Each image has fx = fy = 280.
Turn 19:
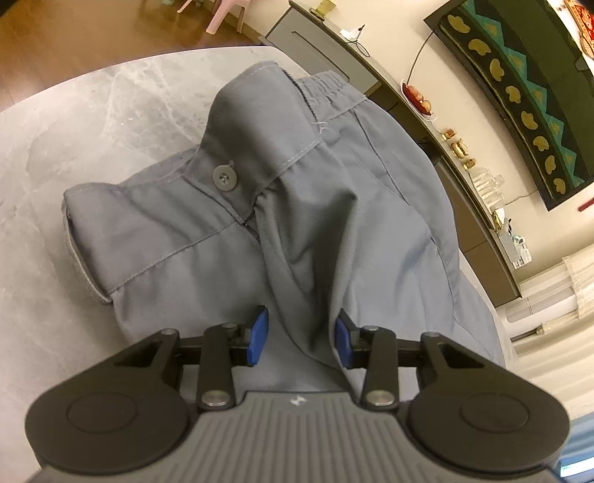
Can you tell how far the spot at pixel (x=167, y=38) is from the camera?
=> 3.3 ft
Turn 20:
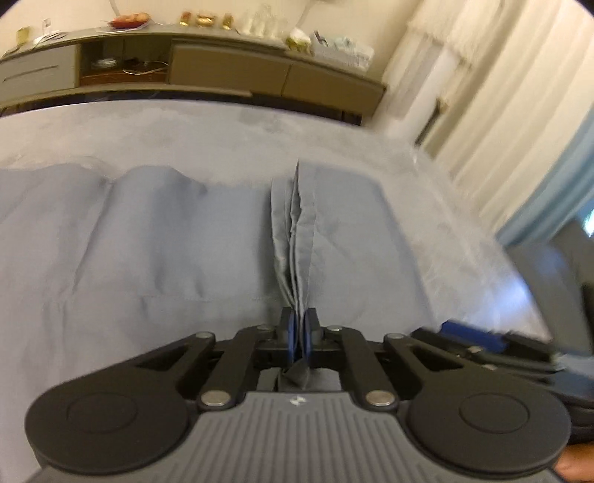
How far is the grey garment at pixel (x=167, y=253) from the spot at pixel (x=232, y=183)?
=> 0.4 ft
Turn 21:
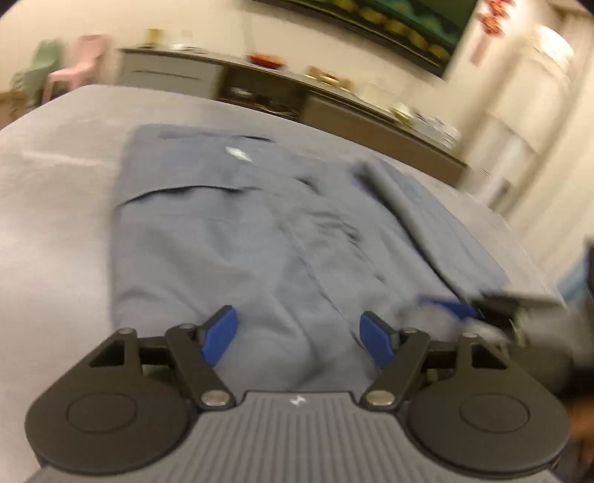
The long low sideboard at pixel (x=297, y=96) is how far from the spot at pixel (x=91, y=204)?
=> 5.3 ft
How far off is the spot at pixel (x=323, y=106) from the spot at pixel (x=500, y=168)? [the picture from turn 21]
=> 4.3 ft
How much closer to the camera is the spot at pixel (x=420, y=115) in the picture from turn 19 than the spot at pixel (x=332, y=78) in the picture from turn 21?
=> 0.8 ft
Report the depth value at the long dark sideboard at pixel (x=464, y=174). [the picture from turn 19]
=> 4.5 ft
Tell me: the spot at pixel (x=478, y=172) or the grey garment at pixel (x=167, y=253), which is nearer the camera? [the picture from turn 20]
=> The grey garment at pixel (x=167, y=253)
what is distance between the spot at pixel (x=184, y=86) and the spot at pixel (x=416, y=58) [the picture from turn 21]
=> 4.7 ft
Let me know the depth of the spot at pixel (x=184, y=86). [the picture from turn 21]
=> 4.1 ft
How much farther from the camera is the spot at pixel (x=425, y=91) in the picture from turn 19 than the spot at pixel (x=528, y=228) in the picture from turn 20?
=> 1.0 ft
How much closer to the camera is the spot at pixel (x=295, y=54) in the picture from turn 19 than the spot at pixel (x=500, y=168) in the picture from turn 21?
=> 0.9 ft
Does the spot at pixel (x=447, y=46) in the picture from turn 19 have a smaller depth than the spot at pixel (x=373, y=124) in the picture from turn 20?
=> Yes
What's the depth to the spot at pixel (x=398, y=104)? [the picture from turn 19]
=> 4.5 ft
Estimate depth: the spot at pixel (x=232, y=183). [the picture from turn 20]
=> 0.9 ft
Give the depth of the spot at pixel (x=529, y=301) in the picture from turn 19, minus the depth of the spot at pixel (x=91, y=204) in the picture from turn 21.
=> 4.1 ft
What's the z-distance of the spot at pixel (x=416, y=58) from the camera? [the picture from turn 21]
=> 4.4 ft
